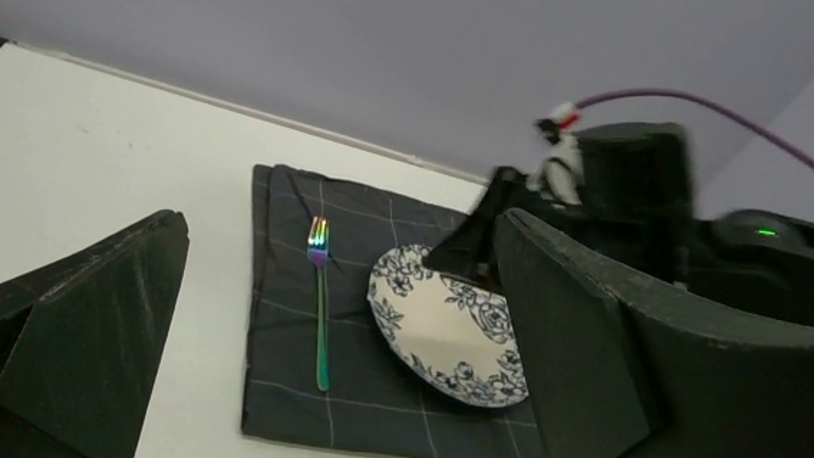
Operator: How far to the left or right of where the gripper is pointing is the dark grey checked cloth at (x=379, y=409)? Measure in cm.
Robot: With respect to the gripper tips, the lateral displacement of the dark grey checked cloth at (x=379, y=409) is 2.1 cm to the right.
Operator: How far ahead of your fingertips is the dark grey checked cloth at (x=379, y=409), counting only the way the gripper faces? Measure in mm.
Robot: Depth-wise, along the approach, the dark grey checked cloth at (x=379, y=409) lies in front of the fingers by 59 mm.
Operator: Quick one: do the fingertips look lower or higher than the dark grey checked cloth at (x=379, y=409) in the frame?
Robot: The fingertips are higher in the frame.
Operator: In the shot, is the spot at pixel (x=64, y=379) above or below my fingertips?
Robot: In the shot, the spot at pixel (x=64, y=379) is below the fingertips.
